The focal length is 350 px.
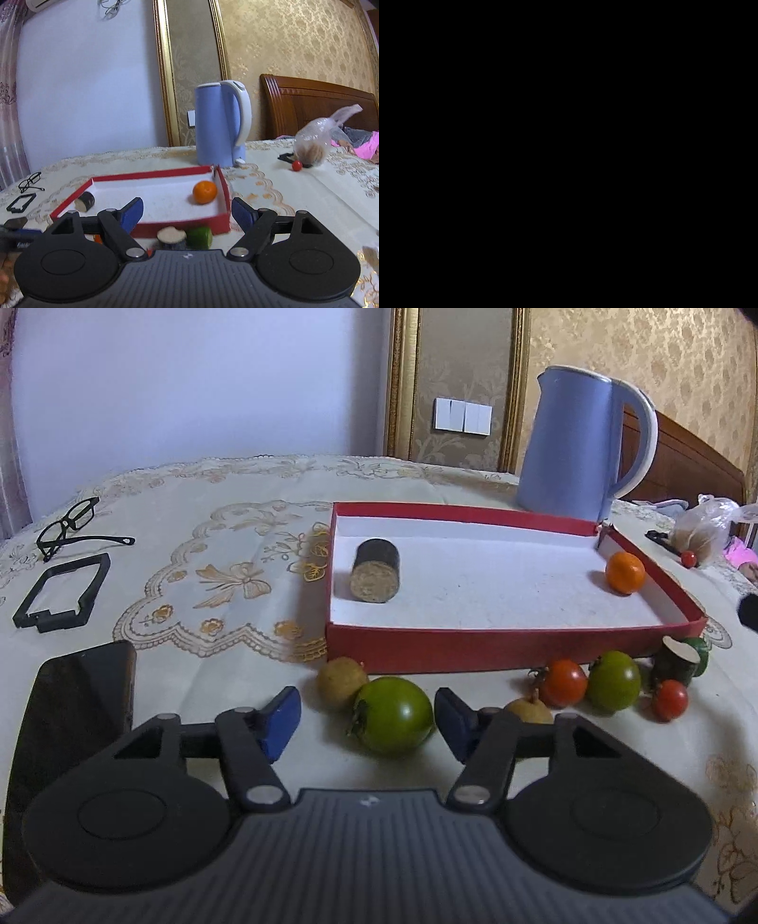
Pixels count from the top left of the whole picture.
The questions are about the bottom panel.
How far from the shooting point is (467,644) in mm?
181

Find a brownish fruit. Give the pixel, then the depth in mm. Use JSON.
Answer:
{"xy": [342, 682], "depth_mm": 162}

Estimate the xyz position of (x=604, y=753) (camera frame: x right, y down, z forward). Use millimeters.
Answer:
(61, 38, 71)

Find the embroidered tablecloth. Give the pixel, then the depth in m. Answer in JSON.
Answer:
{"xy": [228, 574], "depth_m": 0.272}

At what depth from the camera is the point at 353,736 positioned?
0.158 m

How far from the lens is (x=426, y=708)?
0.484ft

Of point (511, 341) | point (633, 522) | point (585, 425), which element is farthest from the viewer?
point (511, 341)

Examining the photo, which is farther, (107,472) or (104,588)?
(107,472)

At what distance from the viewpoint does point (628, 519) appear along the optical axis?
0.535 m

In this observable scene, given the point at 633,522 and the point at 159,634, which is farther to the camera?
the point at 633,522

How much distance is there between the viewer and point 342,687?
0.161m

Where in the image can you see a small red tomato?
(670, 699)

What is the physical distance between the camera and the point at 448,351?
749 mm

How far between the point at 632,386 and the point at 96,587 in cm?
65.5

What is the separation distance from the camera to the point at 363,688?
152 mm

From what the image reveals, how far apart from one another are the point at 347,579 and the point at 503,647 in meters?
0.131

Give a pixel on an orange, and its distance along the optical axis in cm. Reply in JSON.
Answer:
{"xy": [625, 572], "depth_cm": 27.0}

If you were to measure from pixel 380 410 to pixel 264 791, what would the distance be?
988 mm

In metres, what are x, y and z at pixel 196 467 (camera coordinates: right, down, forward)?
(-0.338, -0.279, 0.602)

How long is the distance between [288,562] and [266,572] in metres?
0.022

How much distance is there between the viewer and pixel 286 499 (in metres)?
0.431

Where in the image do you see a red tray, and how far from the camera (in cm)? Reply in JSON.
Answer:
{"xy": [474, 647], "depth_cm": 18.4}

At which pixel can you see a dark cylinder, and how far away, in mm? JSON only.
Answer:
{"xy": [377, 572], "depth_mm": 234}
